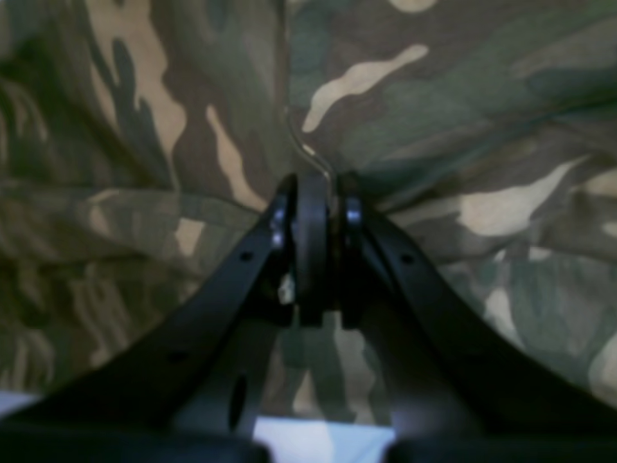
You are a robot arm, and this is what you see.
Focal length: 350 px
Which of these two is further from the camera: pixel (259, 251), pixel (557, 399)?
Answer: pixel (259, 251)
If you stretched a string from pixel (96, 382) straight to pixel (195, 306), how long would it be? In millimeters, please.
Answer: 20 mm
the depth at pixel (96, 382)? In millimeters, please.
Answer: 52 mm
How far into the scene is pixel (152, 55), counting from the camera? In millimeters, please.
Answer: 139 mm
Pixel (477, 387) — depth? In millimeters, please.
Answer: 50 mm
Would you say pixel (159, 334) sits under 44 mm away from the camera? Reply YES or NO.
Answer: NO
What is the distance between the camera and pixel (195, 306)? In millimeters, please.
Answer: 68 mm
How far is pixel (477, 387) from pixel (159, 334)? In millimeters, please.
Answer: 52 mm
